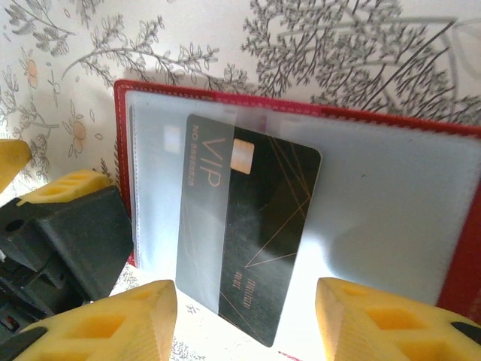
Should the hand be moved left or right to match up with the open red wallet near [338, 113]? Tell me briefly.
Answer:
Should be right.
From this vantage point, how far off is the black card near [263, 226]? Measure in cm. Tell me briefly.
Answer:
About 11.0cm from the camera.
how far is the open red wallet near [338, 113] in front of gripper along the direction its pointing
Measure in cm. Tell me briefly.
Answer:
2.4cm in the pointing direction.
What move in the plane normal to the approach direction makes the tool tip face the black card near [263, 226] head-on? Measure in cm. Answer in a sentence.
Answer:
It needs 0.7cm to the right and 1.0cm up.
